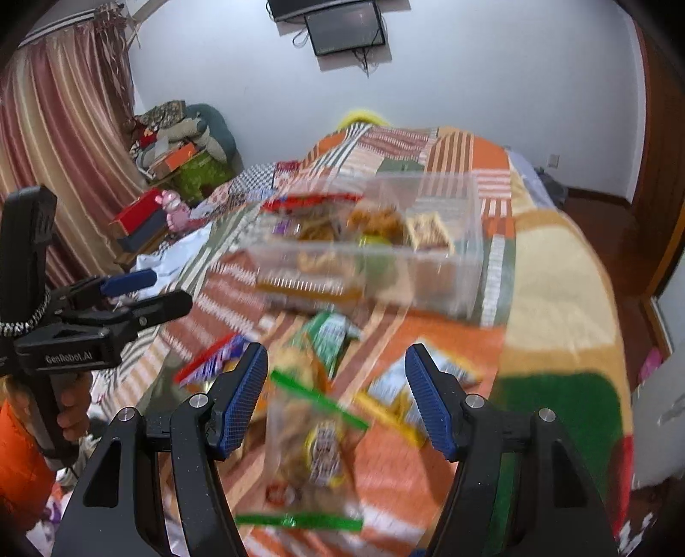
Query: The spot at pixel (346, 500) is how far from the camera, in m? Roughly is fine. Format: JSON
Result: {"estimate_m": 0.12}
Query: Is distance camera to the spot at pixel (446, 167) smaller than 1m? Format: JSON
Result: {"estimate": true}
